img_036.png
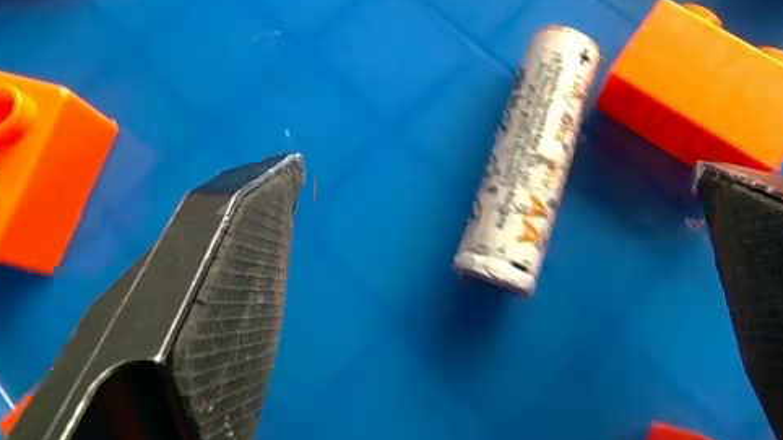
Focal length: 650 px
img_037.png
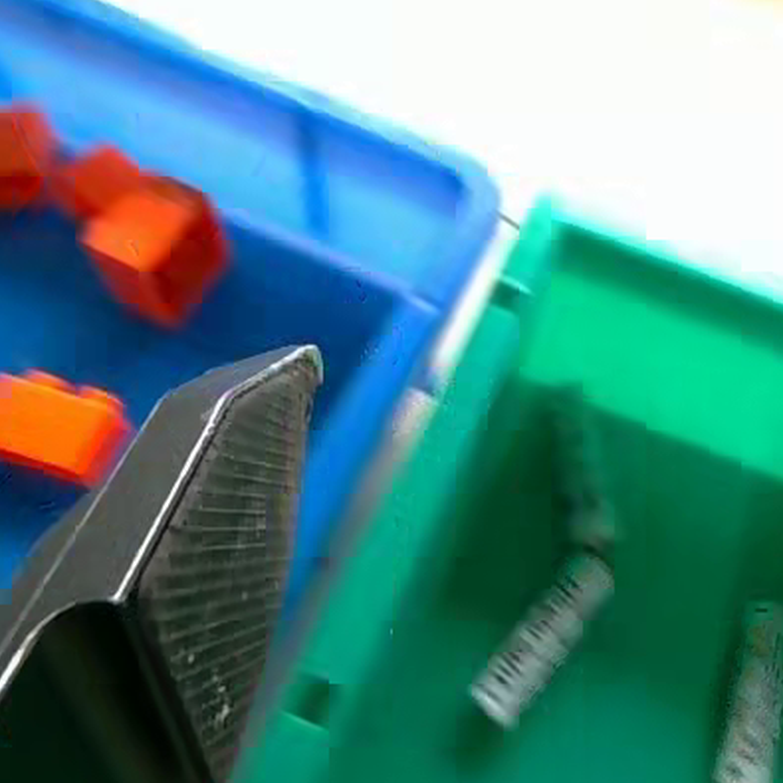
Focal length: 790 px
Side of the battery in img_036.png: right.
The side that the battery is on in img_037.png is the right.
